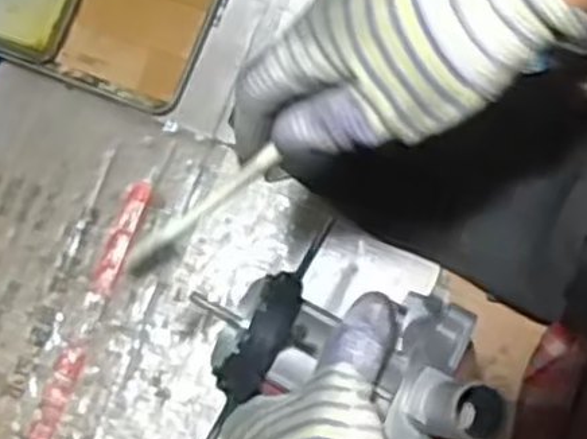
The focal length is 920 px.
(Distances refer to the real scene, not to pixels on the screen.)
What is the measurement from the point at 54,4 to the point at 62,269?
0.18 metres

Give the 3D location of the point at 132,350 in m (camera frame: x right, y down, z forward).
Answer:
(-0.101, 0.082, 0.587)

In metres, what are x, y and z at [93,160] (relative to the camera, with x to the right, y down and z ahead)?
(-0.130, -0.038, 0.610)

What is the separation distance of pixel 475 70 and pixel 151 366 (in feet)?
1.09

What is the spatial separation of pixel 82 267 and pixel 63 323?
3.7cm

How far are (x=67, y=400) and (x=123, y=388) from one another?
3.4 centimetres

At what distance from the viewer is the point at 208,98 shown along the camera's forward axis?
0.62 meters

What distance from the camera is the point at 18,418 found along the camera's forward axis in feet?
1.91

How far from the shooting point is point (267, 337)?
0.41m

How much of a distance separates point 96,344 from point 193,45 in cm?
20.4

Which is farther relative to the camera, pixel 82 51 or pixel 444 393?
pixel 82 51

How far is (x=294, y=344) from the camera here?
416mm

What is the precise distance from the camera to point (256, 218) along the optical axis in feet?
1.96

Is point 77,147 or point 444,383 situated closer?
point 444,383

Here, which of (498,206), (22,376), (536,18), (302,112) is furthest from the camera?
(22,376)

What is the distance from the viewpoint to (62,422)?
1.887ft

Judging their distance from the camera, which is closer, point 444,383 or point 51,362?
point 444,383

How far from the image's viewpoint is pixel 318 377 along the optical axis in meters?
0.39

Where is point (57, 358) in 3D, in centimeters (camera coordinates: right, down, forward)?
(-14.7, 8.7, 58.7)

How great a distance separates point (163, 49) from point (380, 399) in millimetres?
302

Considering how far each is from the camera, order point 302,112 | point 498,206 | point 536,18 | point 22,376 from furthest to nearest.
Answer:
point 22,376 > point 498,206 > point 302,112 > point 536,18

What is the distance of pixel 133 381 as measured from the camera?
58.3 centimetres

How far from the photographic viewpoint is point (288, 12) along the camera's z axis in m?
0.63
